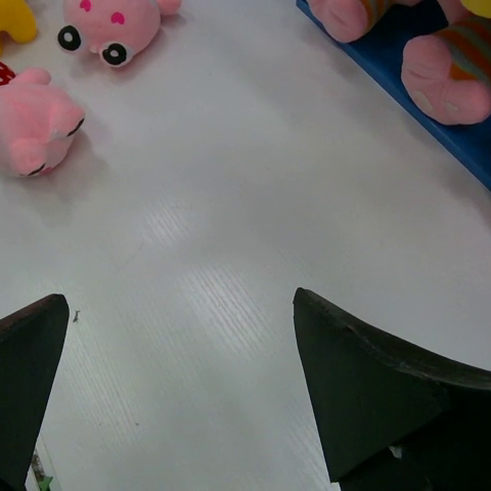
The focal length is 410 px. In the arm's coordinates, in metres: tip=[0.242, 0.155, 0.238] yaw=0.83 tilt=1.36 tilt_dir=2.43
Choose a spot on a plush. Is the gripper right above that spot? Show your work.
Plush: pixel (115, 30)
Spot straight below the gripper: (219, 391)
Offset right in the picture ~ -0.104 m
Offset up in the picture ~ 0.394 m
Picture right, in the arm's axes = (cos(yaw), sin(yaw)) = (cos(0.83), sin(0.83)) = (0.675, 0.738)
Picture up, in the arm's axes = (-sin(yaw), cos(yaw)) = (-0.738, 0.675)
Move = offset right * picture right + offset up * picture up = -0.104 * (0.675, 0.738) + 0.394 * (-0.738, 0.675) = (-0.361, 0.189) m
Goal = tip + move = (0.242, 0.155) + (-0.361, 0.189) = (-0.119, 0.344) m
Length of the move = sqrt((-0.361)**2 + 0.189**2) = 0.407 m
Lined up (within 0.02 m)? 0.407 >= 0.02, so no
